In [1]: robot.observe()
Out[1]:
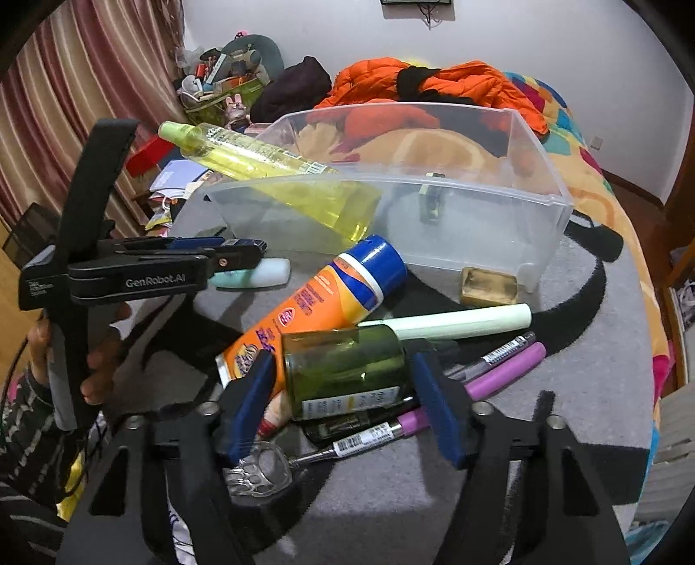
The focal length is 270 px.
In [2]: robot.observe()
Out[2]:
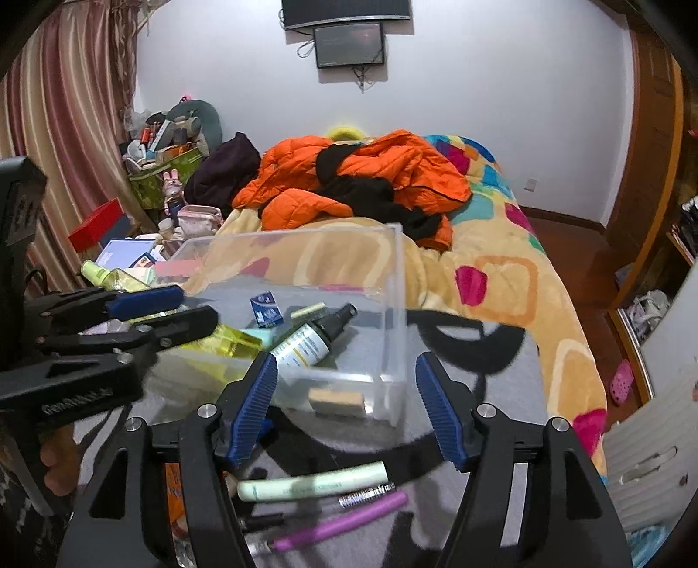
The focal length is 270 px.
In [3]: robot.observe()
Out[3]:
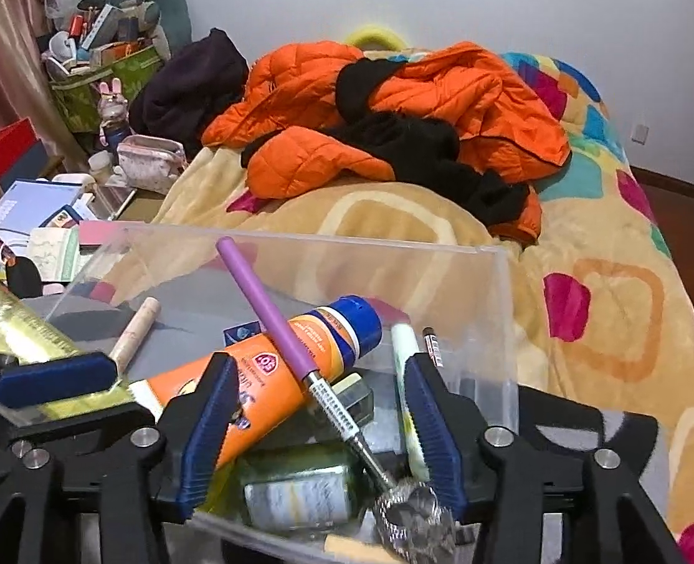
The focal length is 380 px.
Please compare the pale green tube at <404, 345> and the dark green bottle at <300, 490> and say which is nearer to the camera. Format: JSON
{"result": "dark green bottle"}
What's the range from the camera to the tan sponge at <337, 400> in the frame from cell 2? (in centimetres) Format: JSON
{"result_cm": 17.6}
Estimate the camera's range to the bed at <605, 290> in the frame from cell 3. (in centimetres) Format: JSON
{"result_cm": 43.2}
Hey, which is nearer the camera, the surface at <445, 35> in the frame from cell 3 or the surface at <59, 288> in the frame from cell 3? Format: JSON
{"result": "surface at <59, 288> in the frame from cell 3"}
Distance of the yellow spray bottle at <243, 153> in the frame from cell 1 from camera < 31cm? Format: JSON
{"result": true}
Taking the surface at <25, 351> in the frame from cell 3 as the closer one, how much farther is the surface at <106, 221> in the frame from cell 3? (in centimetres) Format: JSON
{"result_cm": 54.6}
